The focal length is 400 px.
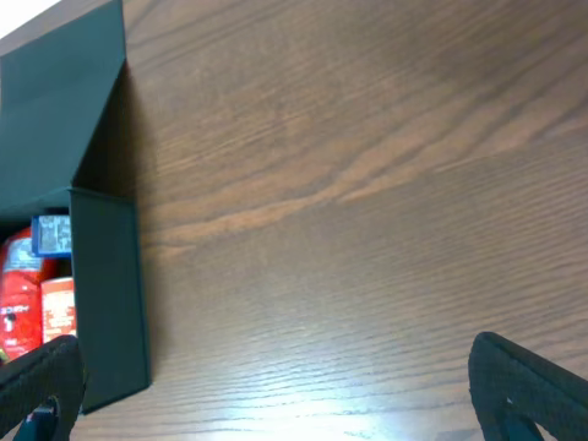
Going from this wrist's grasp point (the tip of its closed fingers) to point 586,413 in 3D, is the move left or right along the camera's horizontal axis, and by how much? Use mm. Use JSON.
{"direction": "right", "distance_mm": 51}

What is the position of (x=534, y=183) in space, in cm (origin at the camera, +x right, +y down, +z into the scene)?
(16.7, -2.6, 28.6)

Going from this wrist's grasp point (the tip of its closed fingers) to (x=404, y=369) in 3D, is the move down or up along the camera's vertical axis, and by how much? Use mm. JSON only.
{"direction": "down", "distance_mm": 75}

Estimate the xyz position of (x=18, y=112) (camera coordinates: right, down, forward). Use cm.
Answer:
(-32.8, -13.0, 45.1)

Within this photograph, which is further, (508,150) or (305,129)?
(305,129)

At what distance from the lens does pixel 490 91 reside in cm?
30.2

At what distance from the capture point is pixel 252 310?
34.0 cm

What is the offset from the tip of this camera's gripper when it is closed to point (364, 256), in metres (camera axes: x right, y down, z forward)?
(0.061, -0.006, 0.222)

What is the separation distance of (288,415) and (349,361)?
0.224 ft

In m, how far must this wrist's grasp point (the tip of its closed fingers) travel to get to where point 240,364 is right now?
0.26

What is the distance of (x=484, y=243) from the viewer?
0.29 meters

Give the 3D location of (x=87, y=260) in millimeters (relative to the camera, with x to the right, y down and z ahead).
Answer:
(-175, 34, 326)

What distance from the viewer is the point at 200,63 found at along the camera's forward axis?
38.9cm

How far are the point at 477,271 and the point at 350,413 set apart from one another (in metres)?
0.14

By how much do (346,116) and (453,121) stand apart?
83mm

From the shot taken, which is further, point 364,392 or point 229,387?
point 229,387

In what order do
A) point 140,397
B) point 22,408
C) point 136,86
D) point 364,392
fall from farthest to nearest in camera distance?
point 136,86, point 140,397, point 364,392, point 22,408

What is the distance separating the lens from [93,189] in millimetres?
414

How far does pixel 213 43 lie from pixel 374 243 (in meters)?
0.25

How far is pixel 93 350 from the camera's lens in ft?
1.02

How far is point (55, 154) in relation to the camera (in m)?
0.36

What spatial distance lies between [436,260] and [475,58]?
0.513 feet

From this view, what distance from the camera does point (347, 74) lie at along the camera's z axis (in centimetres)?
33.9

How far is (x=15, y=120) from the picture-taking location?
1.450 ft

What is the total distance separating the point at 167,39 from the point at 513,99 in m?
0.33

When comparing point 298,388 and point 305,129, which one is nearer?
point 298,388

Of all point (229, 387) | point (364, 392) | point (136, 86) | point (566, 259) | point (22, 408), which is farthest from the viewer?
point (136, 86)
